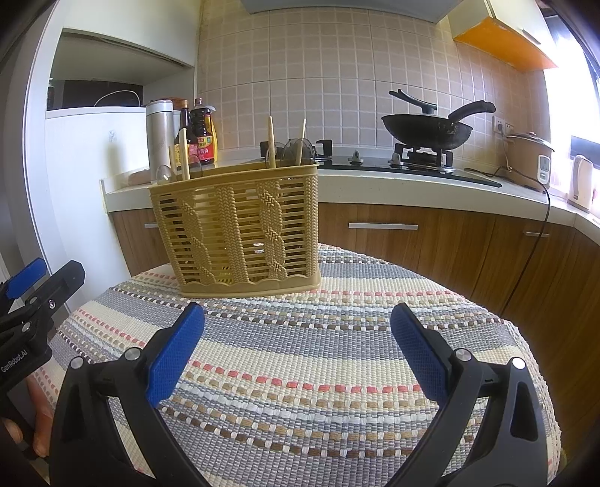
**Question:** Can you tell how far the black wok located at [428, 131] is from the camera? (Unit: mm) Number only.
**Answer:** 520

**Question:** Is it more than 80 mm from the camera to the woven cloth located at [319, 360]?
**Answer:** Yes.

**Question:** Estimate the real-world distance between the woven cloth located at [319, 360] and the black wok located at [428, 131]. (Unit: mm) Number only.
**Answer:** 639

